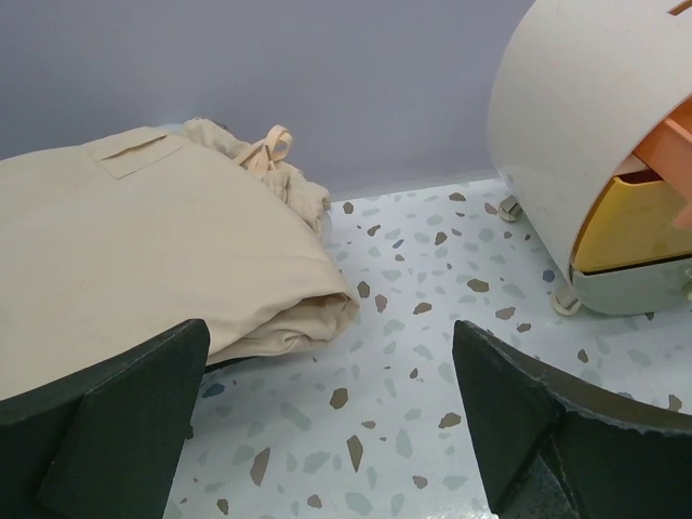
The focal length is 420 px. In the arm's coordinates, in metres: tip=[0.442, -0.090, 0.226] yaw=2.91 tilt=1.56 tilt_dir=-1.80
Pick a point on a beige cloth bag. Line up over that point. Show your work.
Beige cloth bag: pixel (135, 233)
Going straight down, the gripper lands at: (366, 487)
Offset right in the image ≈ -0.146 m
Offset up in the image ≈ 0.125 m
Image right, in the arm's axes = (cos(yaw), sin(yaw)) = (cos(2.91), sin(2.91)) = (-0.973, 0.230)
Image up, in the arm's axes = (-sin(yaw), cos(yaw)) = (-0.230, -0.973)
Move = offset right · image right + offset up · image up = -0.146 · (-0.973, 0.230) + 0.125 · (-0.230, -0.973) = (0.113, -0.155) m
Goal = tip + move = (0.442, -0.090) + (0.113, -0.155) = (0.555, -0.245) m
Distance to move = √(0.113² + (-0.155)²) = 0.192 m
Already lined up (within 0.02 m)? 0.192 ≥ 0.02, so no
